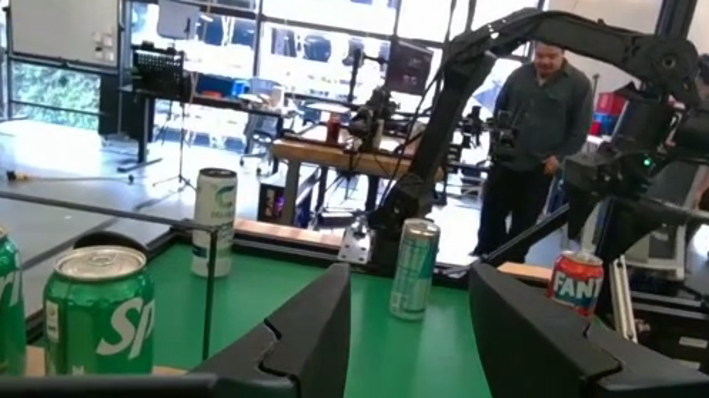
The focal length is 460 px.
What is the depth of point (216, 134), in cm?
398.6
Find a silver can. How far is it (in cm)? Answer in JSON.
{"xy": [418, 244], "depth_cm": 64.2}
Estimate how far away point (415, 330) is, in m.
0.646
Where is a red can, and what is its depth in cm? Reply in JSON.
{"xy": [578, 277], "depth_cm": 66.1}
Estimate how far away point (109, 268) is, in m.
0.300
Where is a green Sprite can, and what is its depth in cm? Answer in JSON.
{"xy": [99, 293], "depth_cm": 28.5}
